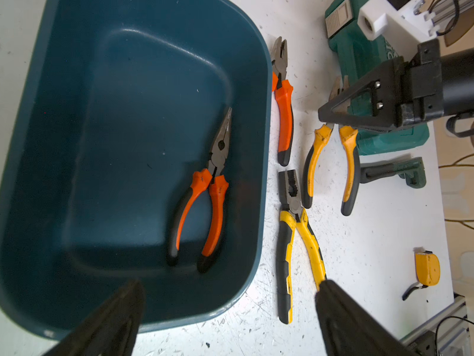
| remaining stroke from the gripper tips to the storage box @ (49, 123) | 6 cm |
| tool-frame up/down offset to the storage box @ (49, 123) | up: 6 cm |
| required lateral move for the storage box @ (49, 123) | left |
